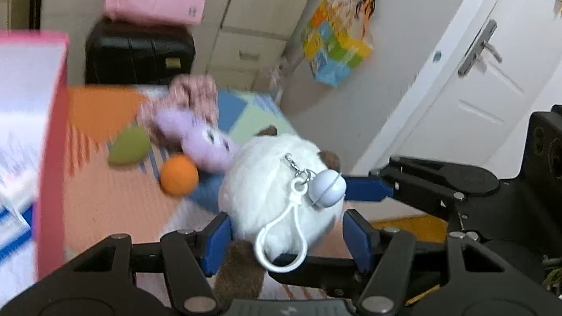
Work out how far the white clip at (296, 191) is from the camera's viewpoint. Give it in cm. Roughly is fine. 14 cm
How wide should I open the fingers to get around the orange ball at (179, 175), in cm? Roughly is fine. 4 cm
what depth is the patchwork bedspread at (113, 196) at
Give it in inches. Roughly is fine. 10 in
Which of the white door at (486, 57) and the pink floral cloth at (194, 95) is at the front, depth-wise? The pink floral cloth
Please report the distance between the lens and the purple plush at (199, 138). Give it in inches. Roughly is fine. 12 in
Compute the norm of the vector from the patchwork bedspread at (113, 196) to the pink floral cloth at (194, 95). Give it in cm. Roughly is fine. 17 cm
